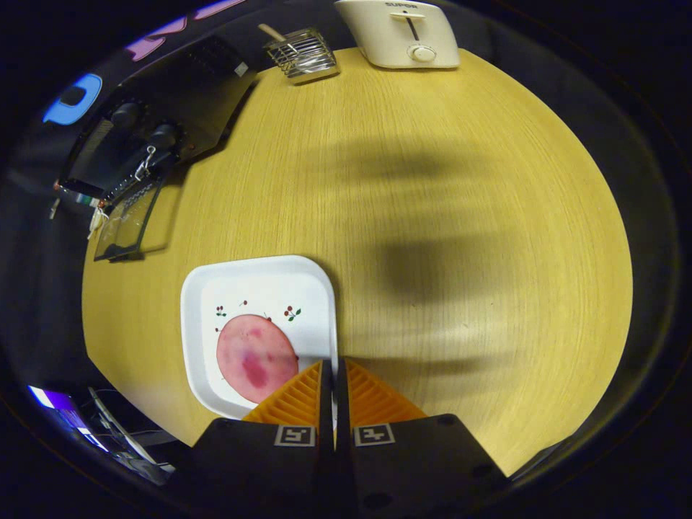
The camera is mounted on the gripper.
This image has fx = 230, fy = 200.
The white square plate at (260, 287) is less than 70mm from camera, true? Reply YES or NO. NO.
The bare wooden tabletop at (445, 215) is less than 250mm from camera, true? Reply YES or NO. YES.
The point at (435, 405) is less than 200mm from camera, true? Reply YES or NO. YES.
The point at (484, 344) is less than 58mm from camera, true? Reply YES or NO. NO.
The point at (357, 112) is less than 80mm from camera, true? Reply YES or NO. NO.
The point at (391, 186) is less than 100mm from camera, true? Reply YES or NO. NO.
